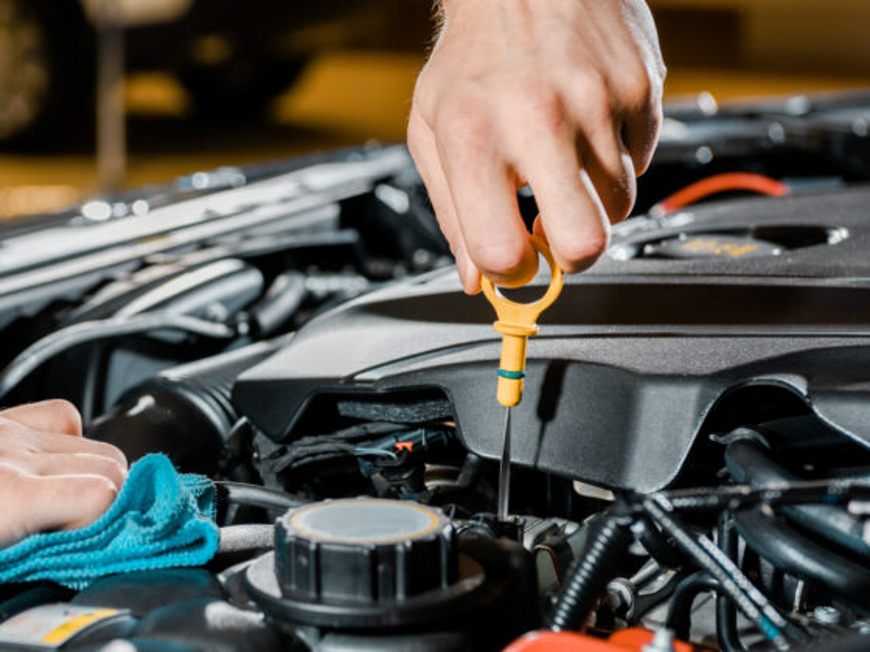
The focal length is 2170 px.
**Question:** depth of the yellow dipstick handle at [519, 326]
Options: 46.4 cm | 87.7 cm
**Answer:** 87.7 cm

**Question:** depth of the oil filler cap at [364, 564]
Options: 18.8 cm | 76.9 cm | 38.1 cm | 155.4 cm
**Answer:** 76.9 cm

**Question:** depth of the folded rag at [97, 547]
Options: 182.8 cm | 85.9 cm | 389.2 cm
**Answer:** 85.9 cm

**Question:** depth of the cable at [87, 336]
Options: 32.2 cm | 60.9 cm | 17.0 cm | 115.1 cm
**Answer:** 115.1 cm

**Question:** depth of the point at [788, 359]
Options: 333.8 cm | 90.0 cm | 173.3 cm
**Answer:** 90.0 cm

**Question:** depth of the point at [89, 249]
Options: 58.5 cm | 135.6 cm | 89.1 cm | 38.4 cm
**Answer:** 135.6 cm

